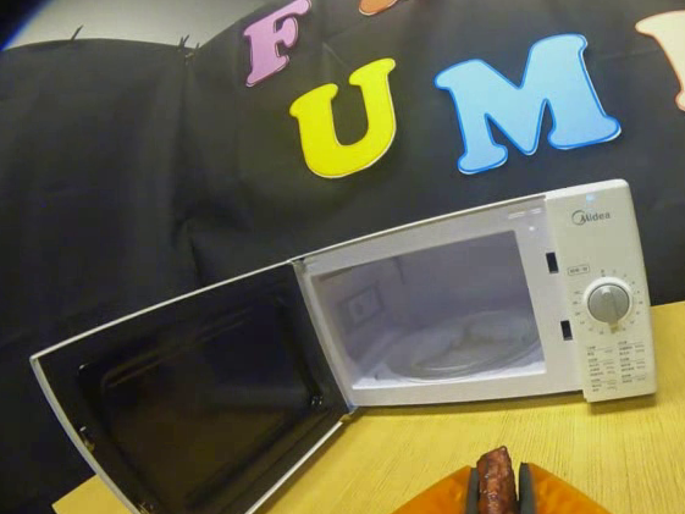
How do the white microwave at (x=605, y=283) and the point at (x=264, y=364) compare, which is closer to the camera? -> Looks like the white microwave at (x=605, y=283).
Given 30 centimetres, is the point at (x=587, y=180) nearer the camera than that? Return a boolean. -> False
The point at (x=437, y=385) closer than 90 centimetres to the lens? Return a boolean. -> True
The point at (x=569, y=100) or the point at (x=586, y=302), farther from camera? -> Looks like the point at (x=569, y=100).
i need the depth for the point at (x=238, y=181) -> It's about 111.3 centimetres away.
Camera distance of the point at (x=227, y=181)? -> The point at (x=227, y=181) sits about 113.2 centimetres away.
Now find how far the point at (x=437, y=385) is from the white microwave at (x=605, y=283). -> roughly 23.2 centimetres
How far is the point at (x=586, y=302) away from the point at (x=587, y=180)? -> Around 45.4 centimetres.
